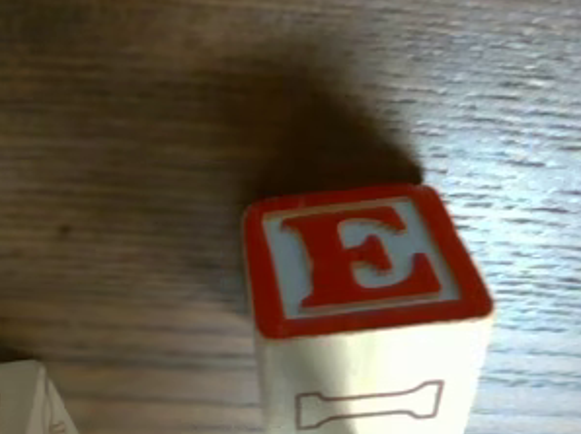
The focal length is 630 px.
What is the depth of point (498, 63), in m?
0.09
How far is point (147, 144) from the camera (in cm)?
9.3
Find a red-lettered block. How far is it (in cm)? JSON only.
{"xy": [369, 296], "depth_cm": 8.6}
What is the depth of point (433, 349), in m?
0.09
